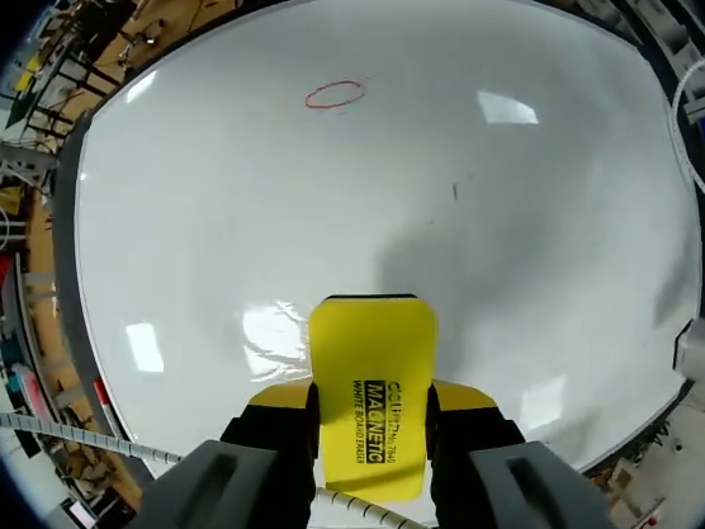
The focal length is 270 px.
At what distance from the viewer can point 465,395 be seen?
0.08 meters

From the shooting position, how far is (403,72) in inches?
6.44

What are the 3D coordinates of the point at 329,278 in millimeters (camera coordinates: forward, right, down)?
(177, -16, 9)

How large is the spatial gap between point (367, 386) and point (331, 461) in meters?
0.04

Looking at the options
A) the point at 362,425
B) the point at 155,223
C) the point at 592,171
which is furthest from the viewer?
the point at 155,223

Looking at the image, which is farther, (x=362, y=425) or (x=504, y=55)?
(x=504, y=55)

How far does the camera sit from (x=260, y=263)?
18.2 centimetres

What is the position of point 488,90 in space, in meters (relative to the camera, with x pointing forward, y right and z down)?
(0.157, 0.103, -0.138)

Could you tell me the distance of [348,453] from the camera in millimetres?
87

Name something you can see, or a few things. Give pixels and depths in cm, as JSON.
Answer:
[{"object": "eraser", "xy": [374, 395], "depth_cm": 8.7}, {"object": "red circle", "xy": [334, 93], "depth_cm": 17.0}]

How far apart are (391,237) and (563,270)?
0.14 meters

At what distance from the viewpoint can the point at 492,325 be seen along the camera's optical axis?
167mm

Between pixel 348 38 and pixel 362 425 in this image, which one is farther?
pixel 348 38

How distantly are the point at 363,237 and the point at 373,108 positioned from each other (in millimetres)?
95

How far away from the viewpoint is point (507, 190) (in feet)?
0.53

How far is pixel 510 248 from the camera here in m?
0.16

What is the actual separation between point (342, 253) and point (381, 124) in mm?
94

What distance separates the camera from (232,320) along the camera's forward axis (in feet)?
0.61
